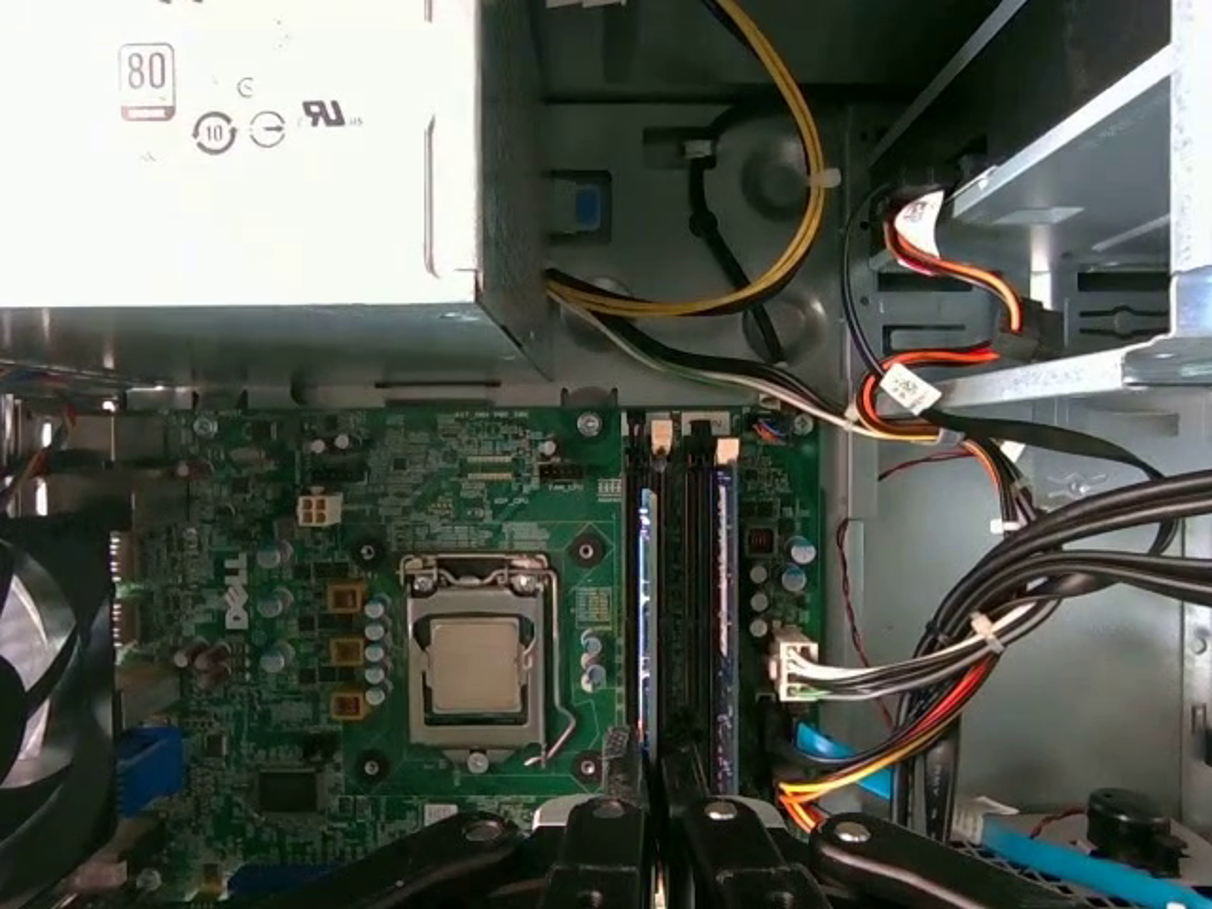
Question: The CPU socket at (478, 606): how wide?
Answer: roughly 4.5 cm

